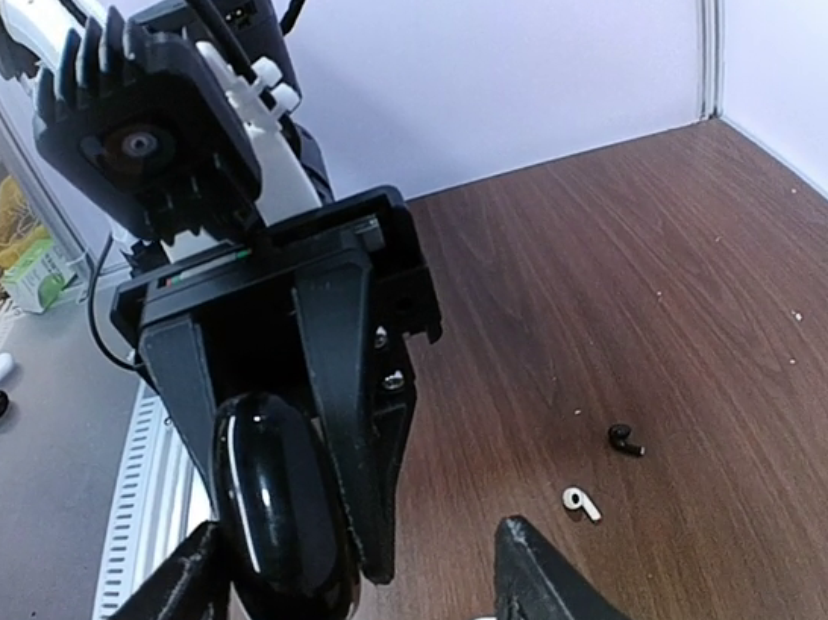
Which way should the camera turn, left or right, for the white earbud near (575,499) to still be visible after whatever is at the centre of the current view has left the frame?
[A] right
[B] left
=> [A] right
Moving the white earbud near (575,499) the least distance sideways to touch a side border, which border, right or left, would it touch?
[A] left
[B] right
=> [B] right
